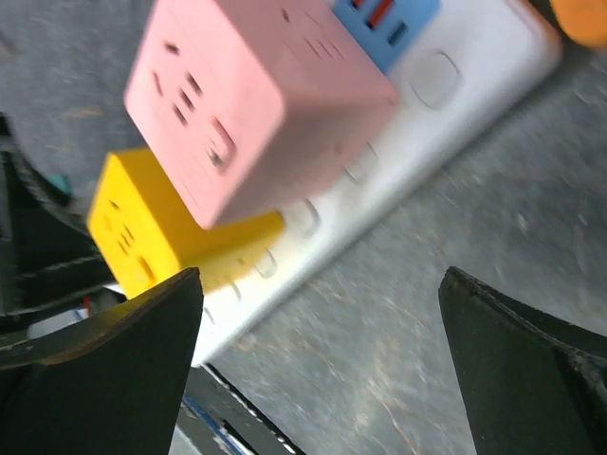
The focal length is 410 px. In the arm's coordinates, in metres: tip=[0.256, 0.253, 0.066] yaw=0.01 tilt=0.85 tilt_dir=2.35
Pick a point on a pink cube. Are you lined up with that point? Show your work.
Pink cube: pixel (261, 99)
Going straight down, the gripper lands at: (400, 233)
Error right in the picture ≈ 0.005 m (as if seen from straight overhead; perspective puts the point's pixel left of the landing spot)
Error up in the picture ≈ 0.061 m
Picture right, in the arm's axes = (cos(yaw), sin(yaw)) = (cos(0.01), sin(0.01)) = (1.000, 0.010)
Picture up, in the arm's axes = (-sin(yaw), cos(yaw)) = (-0.010, 1.000)
Move = error right × picture right + error up × picture up = 0.005 × (1.000, 0.010) + 0.061 × (-0.010, 1.000) = (0.004, 0.061) m
Target = tip + move = (0.256, 0.253) + (0.004, 0.061) = (0.260, 0.314) m
Distance to move = √(0.004² + 0.061²) = 0.061 m
Lined up (within 0.02 m)? 0.061 ≥ 0.02, so no
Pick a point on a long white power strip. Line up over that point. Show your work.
Long white power strip: pixel (485, 51)
Going straight down, the gripper lands at: (400, 233)
Error right in the picture ≈ 0.042 m
Error up in the picture ≈ 0.075 m
Picture right, in the arm's axes = (cos(yaw), sin(yaw)) = (cos(0.01), sin(0.01)) = (1.000, 0.010)
Picture up, in the arm's axes = (-sin(yaw), cos(yaw)) = (-0.010, 1.000)
Move = error right × picture right + error up × picture up = 0.042 × (1.000, 0.010) + 0.075 × (-0.010, 1.000) = (0.041, 0.075) m
Target = tip + move = (0.256, 0.253) + (0.041, 0.075) = (0.297, 0.328) m
Distance to move = √(0.041² + 0.075²) = 0.085 m
Lined up before moving (within 0.02 m)? 0.085 ≥ 0.02, so no
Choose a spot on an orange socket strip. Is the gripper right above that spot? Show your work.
Orange socket strip: pixel (602, 23)
Going straight down, the gripper lands at: (400, 233)
Error right in the picture ≈ 0.071 m
Error up in the picture ≈ 0.080 m
Picture right, in the arm's axes = (cos(yaw), sin(yaw)) = (cos(0.01), sin(0.01)) = (1.000, 0.010)
Picture up, in the arm's axes = (-sin(yaw), cos(yaw)) = (-0.010, 1.000)
Move = error right × picture right + error up × picture up = 0.071 × (1.000, 0.010) + 0.080 × (-0.010, 1.000) = (0.070, 0.081) m
Target = tip + move = (0.256, 0.253) + (0.070, 0.081) = (0.326, 0.334) m
Distance to move = √(0.070² + 0.081²) = 0.107 m
Lined up (within 0.02 m)? 0.107 ≥ 0.02, so no
